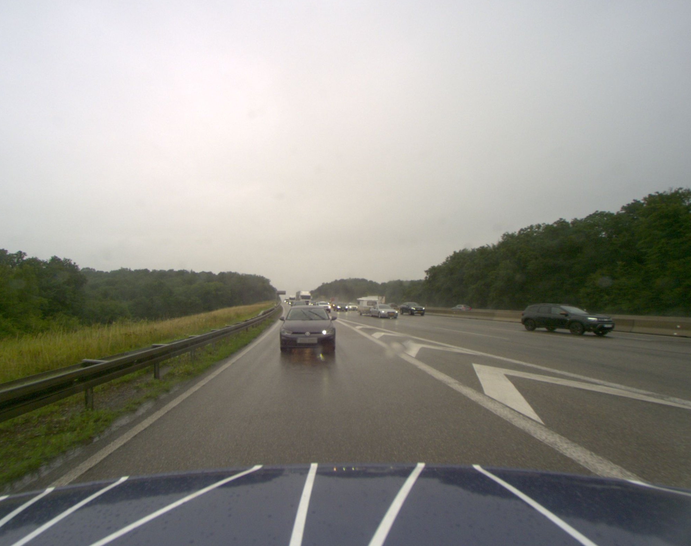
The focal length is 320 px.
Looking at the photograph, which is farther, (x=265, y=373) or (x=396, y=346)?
(x=396, y=346)

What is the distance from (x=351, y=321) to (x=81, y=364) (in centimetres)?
1904

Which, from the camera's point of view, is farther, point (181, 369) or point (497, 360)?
point (497, 360)

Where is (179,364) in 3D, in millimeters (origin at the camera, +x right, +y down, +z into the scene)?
(-4040, 2195, 7061)

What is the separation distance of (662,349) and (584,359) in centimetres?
593

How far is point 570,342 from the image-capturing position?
14537 mm

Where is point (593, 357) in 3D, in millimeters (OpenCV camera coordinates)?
(7399, 2613, 10158)

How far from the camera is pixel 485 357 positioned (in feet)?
31.2

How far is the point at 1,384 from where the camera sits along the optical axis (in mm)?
5808

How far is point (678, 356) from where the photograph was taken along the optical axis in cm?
1132

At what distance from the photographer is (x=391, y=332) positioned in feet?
53.8

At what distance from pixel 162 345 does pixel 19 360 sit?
476 centimetres

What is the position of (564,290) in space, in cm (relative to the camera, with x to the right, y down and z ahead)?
(5058, 467, 8001)

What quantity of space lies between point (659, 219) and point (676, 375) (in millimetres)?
72889

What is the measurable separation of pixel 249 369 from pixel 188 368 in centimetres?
153

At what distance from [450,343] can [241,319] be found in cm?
2076

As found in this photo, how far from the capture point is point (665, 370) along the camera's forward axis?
8450 millimetres

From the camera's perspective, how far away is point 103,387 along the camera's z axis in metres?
3.94

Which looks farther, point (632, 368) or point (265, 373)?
point (632, 368)

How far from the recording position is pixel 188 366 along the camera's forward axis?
24.7 ft

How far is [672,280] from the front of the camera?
54900 millimetres

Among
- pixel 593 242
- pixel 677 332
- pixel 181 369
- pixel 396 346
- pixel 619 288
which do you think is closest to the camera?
pixel 181 369

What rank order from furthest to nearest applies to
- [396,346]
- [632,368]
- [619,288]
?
1. [619,288]
2. [396,346]
3. [632,368]
